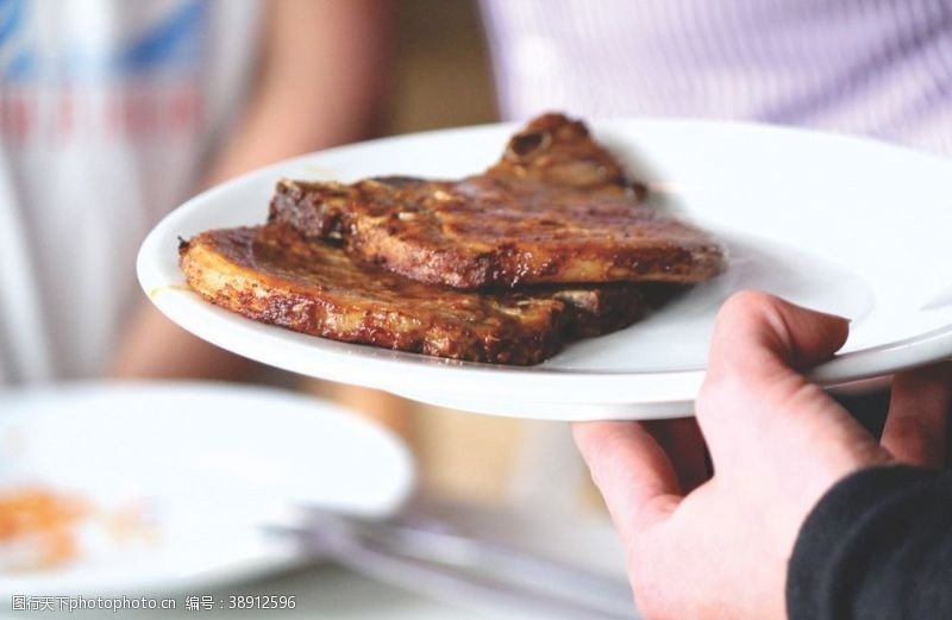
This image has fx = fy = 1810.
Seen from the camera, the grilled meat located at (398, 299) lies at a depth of 59 centimetres.
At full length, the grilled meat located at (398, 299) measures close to 15 centimetres.
